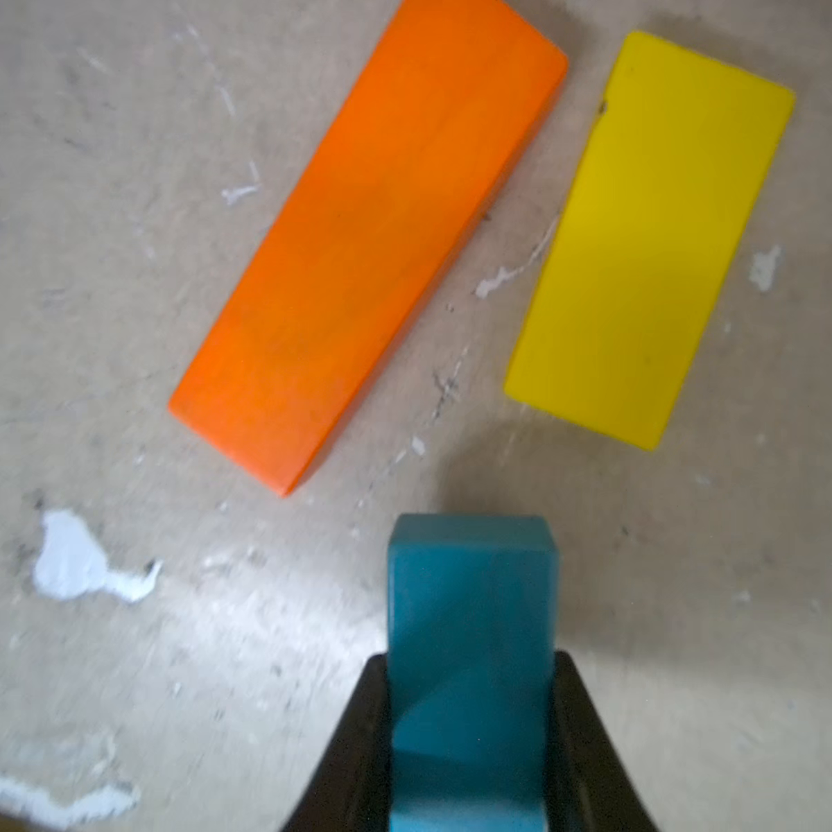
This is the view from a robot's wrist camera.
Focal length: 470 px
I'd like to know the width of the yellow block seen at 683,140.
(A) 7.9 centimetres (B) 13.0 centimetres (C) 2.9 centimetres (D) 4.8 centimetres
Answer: (C)
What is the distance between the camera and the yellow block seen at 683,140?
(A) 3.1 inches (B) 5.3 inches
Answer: (A)
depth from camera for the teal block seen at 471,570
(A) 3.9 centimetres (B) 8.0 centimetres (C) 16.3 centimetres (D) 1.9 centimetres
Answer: (B)
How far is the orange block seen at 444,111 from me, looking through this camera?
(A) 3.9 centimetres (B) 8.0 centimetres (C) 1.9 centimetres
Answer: (B)
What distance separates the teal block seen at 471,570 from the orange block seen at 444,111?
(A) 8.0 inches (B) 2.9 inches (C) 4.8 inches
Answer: (B)
